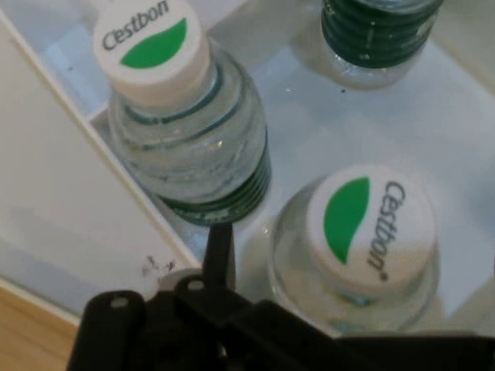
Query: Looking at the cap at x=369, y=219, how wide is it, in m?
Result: 0.031 m.
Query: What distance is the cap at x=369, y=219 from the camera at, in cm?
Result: 14.6 cm.
